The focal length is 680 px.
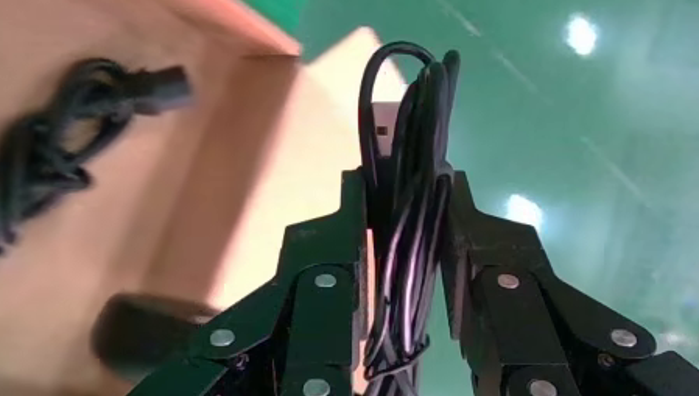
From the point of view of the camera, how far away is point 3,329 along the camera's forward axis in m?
0.34

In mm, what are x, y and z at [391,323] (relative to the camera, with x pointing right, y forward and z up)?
(9, 143, -26)

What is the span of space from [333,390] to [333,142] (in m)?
0.43

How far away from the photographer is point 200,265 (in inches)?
15.55

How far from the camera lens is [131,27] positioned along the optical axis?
0.37m

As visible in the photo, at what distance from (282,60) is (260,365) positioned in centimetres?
33.3

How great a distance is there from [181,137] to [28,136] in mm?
88

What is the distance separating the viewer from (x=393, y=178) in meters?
0.15

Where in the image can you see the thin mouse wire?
(410,170)

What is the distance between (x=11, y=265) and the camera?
0.34m

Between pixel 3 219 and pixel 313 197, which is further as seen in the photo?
pixel 313 197

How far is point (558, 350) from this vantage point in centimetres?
9.4

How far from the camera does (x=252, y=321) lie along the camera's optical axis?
10.5cm

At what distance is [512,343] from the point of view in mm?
96

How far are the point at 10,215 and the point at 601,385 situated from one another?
0.995 ft

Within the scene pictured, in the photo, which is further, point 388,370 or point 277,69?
point 277,69

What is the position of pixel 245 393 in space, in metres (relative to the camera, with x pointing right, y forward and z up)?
(-0.015, 0.100, -0.029)

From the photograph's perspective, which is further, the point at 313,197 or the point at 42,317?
the point at 313,197
